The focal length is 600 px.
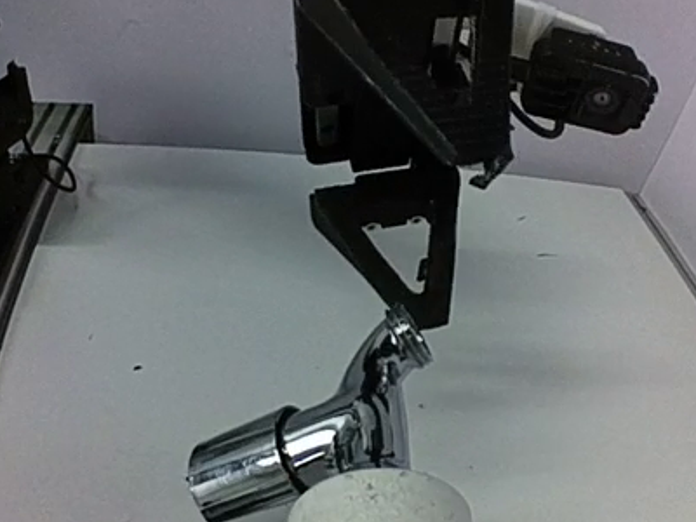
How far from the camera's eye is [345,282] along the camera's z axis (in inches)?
21.33

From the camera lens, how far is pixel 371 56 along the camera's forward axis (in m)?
0.151

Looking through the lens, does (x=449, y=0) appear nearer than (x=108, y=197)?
Yes

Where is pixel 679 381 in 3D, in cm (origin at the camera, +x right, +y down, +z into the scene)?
(32.2, 11.7, 51.4)

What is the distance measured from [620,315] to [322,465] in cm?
52.0

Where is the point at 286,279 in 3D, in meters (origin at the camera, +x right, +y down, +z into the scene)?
(-0.055, 0.016, 0.532)

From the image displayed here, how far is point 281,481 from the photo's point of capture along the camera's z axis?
0.139m

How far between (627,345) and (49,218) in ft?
1.896

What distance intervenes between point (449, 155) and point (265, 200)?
48.2 centimetres

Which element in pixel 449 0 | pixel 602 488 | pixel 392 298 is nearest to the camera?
pixel 449 0

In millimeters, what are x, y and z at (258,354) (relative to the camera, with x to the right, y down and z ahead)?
(-70, 73, 463)

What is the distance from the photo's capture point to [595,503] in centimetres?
40.2

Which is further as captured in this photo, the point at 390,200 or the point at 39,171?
the point at 39,171

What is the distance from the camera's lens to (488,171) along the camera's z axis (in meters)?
0.146

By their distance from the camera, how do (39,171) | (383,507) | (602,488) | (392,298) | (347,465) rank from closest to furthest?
(383,507), (347,465), (392,298), (602,488), (39,171)

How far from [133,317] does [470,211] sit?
382 millimetres

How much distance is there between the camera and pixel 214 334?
18.47 inches

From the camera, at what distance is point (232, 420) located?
41.3cm

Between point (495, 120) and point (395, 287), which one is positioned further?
point (395, 287)

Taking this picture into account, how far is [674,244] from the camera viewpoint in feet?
2.399

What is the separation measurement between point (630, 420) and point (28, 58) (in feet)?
2.349

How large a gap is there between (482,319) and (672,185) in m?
0.419

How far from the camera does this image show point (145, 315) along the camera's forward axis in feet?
1.547
